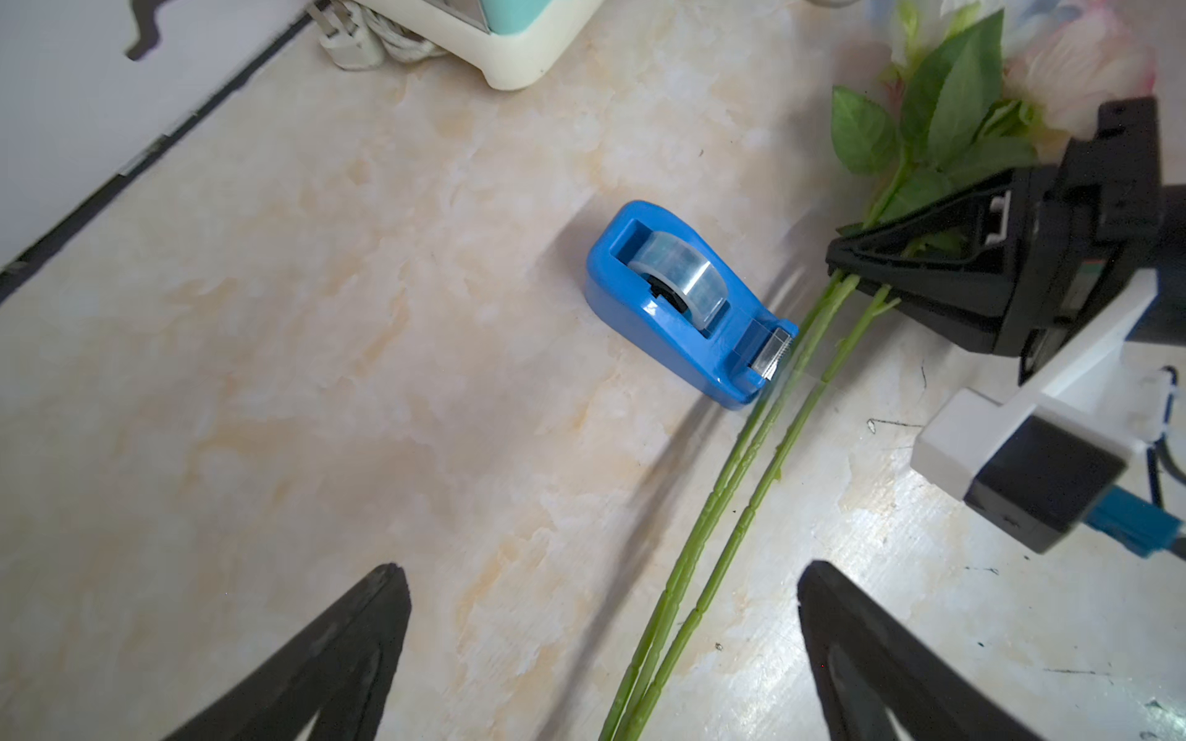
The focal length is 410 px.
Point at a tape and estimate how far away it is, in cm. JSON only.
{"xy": [681, 276], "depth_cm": 19.5}
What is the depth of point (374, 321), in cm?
26.5
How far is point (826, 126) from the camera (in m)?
0.278
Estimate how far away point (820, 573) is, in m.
0.091
